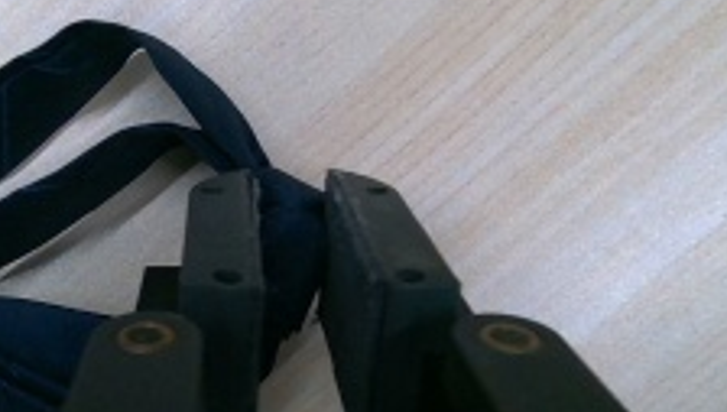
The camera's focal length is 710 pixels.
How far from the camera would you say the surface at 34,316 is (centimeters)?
9.2 cm
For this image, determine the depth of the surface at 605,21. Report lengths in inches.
5.1 in
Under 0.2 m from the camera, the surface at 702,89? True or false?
True
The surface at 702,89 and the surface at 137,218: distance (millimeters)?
98 mm
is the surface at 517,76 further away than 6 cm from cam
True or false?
True
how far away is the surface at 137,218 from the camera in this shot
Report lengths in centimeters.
11.8 cm
